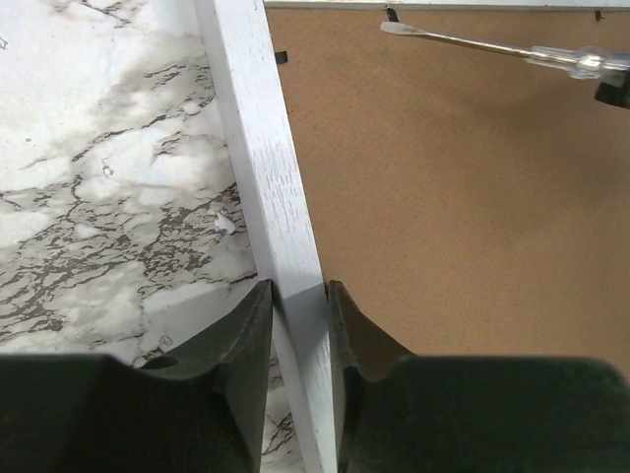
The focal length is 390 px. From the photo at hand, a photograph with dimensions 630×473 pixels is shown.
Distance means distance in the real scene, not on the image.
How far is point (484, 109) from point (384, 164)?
0.217 feet

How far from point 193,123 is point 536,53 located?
0.126 meters

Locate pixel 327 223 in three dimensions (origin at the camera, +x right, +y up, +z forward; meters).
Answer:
(0.004, 0.007, 0.157)

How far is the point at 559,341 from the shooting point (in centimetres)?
21.8

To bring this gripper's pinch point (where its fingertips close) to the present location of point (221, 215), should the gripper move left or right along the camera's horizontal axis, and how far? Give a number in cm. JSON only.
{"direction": "left", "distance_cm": 3.2}

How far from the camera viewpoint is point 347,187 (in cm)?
16.0

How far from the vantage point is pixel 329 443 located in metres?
0.151

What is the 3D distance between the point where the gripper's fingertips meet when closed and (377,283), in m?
0.037

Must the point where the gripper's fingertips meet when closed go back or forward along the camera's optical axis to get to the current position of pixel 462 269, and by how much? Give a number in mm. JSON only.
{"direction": "forward", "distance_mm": 37}

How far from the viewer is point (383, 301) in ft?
0.553

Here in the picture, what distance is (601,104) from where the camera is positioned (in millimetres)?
226

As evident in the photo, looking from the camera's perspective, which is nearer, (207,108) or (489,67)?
(207,108)

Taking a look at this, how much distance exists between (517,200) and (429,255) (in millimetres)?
64

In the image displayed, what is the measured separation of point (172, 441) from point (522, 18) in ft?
0.779

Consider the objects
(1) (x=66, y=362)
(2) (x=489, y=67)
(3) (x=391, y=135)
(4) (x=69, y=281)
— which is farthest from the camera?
(2) (x=489, y=67)

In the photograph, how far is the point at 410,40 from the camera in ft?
0.556

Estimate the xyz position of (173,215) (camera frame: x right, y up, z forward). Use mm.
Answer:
(-55, 10, 148)

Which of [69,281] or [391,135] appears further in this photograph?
[391,135]

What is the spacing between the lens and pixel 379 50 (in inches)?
6.42

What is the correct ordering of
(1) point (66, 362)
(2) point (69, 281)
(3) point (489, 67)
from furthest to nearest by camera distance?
(3) point (489, 67), (2) point (69, 281), (1) point (66, 362)

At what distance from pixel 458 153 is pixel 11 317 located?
19.1 cm

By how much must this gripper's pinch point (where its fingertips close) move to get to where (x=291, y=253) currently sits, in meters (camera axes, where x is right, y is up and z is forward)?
(-0.003, 0.014, -0.008)

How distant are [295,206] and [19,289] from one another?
0.097m

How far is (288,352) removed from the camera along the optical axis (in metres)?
0.148

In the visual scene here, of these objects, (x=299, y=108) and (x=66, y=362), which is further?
(x=299, y=108)

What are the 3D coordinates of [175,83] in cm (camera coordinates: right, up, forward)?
(-5.5, 6.1, 14.8)

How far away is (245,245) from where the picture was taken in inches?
6.26
